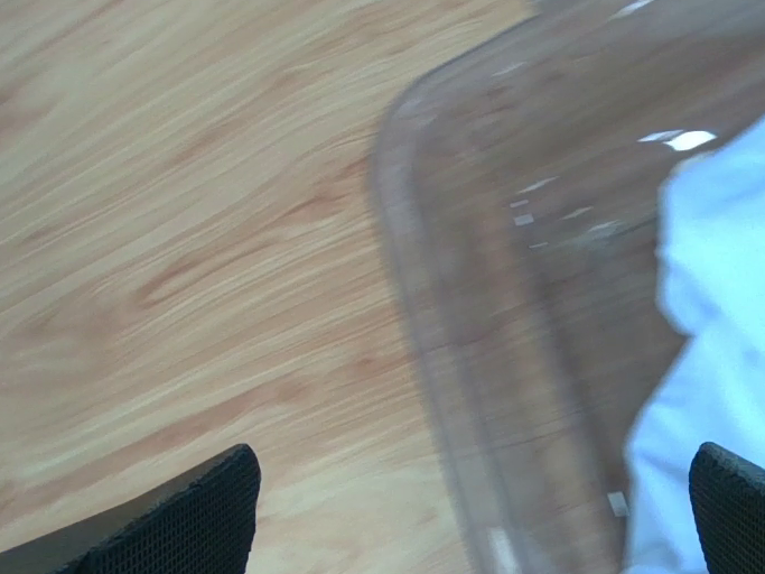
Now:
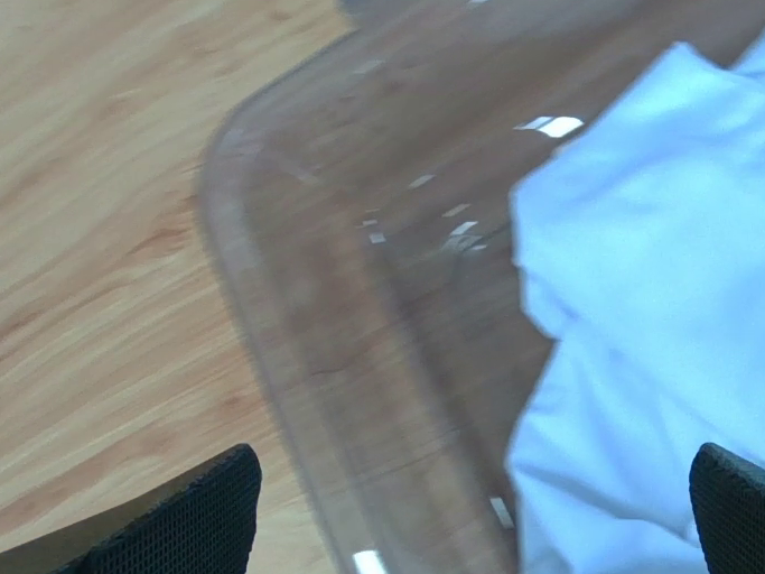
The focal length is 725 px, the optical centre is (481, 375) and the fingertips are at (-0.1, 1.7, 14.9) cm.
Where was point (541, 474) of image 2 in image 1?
[660, 464]
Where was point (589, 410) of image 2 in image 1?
[716, 408]
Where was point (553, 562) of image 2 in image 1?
[663, 552]
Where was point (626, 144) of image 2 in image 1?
out of view
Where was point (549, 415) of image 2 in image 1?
[674, 408]
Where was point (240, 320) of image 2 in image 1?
[394, 279]
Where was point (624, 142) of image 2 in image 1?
out of view
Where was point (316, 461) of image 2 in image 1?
[452, 422]
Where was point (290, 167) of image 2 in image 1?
[454, 142]
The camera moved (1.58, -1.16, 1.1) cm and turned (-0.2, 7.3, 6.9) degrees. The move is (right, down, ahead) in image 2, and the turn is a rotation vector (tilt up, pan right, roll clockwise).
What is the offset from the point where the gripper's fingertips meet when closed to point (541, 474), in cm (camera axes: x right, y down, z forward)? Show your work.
Match in image 1: (660, 464)
Lens distortion: small
Corrected for the turn = (660, 464) rotated by (0.2, -7.3, -6.9) degrees = (574, 443)
Shift in x = 574 - 541 = 33 px
Pixels from centre = 574 - 481 = 93 px
Depth = (focal length * move right - pixels from centre * move ahead) / shift = (725 * 1.58 - 93 * 1.1) / 33 = (1145.5 - 102.3) / 33 = 1043.2 / 33 = 31.6 cm
Right of the camera = (x - centre x) * depth / focal length = (541 - 481) * 31.6 / 725 = 2.6 cm
Down from the camera = (y - centre y) * depth / focal length = (474 - 375) * 31.6 / 725 = 4.3 cm
From the fingertips = (right, down, depth) - fingertips = (2.6, 4.3, 31.6) - (-0.1, 1.7, 14.9) = (2.7, 2.6, 16.7) cm
Between the fingers? no
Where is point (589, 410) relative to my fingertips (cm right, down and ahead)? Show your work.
Match in image 1: (716, 408)
Lens distortion: small
Corrected for the turn = (716, 408) rotated by (0.2, -7.3, -6.9) degrees = (620, 382)
Shift in x = 620 - 589 = 31 px
Pixels from centre = 620 - 481 = 139 px
Depth = (focal length * move right - pixels from centre * move ahead) / shift = (725 * 1.58 - 139 * 1.1) / 31 = (1145.5 - 152.9) / 31 = 992.6 / 31 = 32.0 cm
Right of the camera = (x - centre x) * depth / focal length = (589 - 481) * 32.0 / 725 = 4.8 cm
Down from the camera = (y - centre y) * depth / focal length = (410 - 375) * 32.0 / 725 = 1.5 cm
From the fingertips = (right, down, depth) - fingertips = (4.8, 1.5, 32.0) - (-0.1, 1.7, 14.9) = (4.9, -0.2, 17.1) cm
Between the fingers? no
